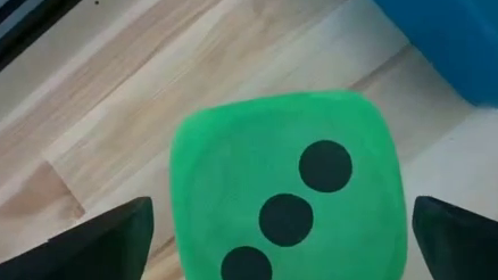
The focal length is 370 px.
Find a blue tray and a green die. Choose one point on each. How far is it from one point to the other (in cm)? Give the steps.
Blue tray: at (497, 1), depth: about 18.8 cm
Green die: at (288, 188), depth: about 12.0 cm
Offset across the image: about 14.4 cm
Depth offset = 18.8 - 12.0 = 6.8 cm
Total distance = sqrt(offset across the image^2 + depth offset^2) = sqrt(14.4^2 + 6.8^2) = 15.9 cm
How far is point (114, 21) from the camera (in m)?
0.207
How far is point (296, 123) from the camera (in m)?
0.120
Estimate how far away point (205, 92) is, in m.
0.203
